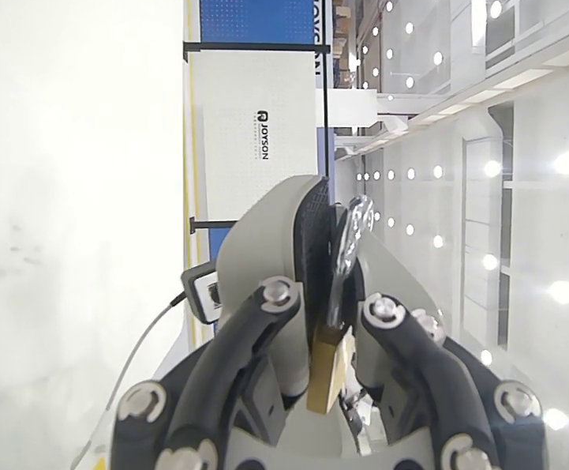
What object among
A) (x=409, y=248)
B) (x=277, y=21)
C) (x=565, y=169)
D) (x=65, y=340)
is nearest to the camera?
(x=65, y=340)

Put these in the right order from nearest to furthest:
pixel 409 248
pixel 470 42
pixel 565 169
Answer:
1. pixel 565 169
2. pixel 470 42
3. pixel 409 248

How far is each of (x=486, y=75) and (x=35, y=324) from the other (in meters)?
8.747

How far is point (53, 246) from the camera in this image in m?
0.310

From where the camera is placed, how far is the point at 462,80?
7566 millimetres

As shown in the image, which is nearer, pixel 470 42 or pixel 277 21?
pixel 277 21

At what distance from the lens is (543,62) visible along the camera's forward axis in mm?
5550

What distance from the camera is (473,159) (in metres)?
8.124

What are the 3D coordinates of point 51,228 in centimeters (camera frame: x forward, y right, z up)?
(30.7, -17.6, 0.5)

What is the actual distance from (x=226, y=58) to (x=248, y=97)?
1.132ft

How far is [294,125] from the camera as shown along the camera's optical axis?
3083mm

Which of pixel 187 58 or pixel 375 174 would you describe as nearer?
pixel 187 58

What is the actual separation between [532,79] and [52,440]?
8367 millimetres

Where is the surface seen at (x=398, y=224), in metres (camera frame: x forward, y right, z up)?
(10.470, 3.259, 0.289)

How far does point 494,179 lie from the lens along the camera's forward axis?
7.765m

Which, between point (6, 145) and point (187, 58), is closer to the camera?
point (6, 145)

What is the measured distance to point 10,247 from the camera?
26.2 cm

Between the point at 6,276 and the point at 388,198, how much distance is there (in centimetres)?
1108.1

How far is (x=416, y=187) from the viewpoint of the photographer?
9.846m

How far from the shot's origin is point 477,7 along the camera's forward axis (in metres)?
6.898

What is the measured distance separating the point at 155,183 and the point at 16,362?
0.310 metres

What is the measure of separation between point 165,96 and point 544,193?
8115mm

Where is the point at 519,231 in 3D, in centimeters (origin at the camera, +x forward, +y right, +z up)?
(738.6, 498.2, 5.0)
